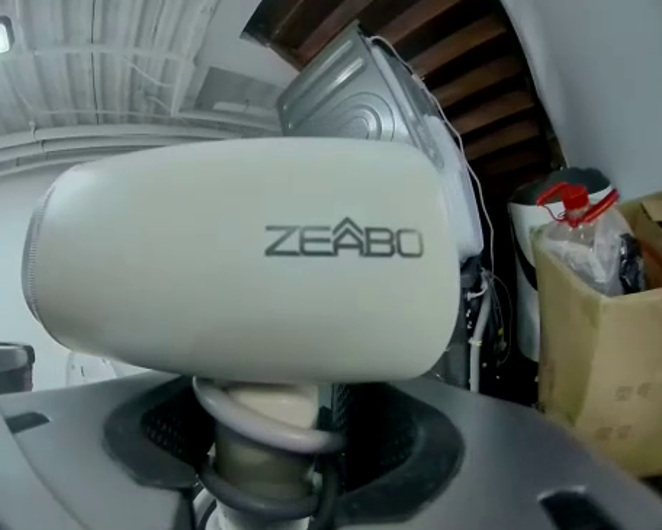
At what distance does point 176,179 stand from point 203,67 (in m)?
1.745

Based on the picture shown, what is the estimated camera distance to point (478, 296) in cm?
57.1

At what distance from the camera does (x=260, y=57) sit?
106.2 cm

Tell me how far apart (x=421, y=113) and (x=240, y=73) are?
54.16 inches

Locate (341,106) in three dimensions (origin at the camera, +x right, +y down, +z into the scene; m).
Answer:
(0.055, -0.514, 0.630)

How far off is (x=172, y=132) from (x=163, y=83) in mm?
426

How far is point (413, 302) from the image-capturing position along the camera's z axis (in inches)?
2.27

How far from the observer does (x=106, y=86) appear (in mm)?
780

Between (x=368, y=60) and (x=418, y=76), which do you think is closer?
(x=368, y=60)

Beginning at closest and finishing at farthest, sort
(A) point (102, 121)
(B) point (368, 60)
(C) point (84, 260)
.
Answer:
1. (C) point (84, 260)
2. (B) point (368, 60)
3. (A) point (102, 121)

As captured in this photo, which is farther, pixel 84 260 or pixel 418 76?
pixel 418 76

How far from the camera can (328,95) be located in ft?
2.112

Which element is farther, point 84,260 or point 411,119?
point 411,119

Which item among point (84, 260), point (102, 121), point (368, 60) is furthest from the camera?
point (102, 121)

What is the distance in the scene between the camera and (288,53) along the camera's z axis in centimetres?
108.7

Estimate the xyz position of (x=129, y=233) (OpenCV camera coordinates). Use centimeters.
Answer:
(-5.1, -0.8, 4.1)

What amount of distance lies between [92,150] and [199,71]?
112.0 cm

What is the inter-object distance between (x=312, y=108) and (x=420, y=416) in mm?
891

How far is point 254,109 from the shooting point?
1535 millimetres

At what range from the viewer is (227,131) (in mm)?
1646

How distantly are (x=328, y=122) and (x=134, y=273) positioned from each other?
2.634 ft

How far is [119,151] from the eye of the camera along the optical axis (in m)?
1.168

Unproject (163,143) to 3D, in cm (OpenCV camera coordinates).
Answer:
(-138.5, -105.9, 135.9)
